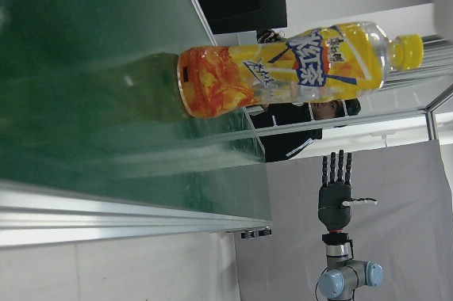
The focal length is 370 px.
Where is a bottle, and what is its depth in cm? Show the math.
Position in the image: (343, 61)
Endpoints: (296, 37), (306, 102)
Size in the image = sqrt((306 - 296)^2 + (102 - 37)^2) = 66 px
Real size ≈ 5.8 cm
Depth = focal length * real size / size in the image = 370 * 5.8 / 66 = 32.5 cm
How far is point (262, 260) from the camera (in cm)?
159.5
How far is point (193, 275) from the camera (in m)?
0.984
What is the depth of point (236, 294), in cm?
153.1
